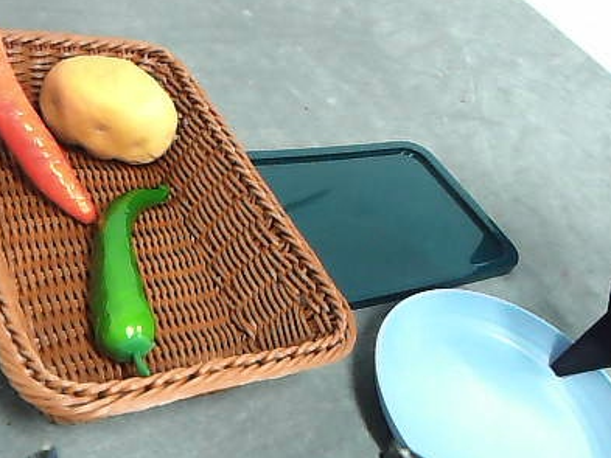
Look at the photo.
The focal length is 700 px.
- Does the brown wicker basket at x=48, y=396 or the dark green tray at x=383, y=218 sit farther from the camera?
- the dark green tray
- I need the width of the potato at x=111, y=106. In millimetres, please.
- about 64 mm
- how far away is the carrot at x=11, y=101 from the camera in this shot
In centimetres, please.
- about 41.7 cm
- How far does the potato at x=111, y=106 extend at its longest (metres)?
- about 0.090 m
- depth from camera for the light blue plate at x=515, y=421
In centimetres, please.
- about 47.1 cm
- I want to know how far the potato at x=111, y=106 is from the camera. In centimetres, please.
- about 44.3 cm
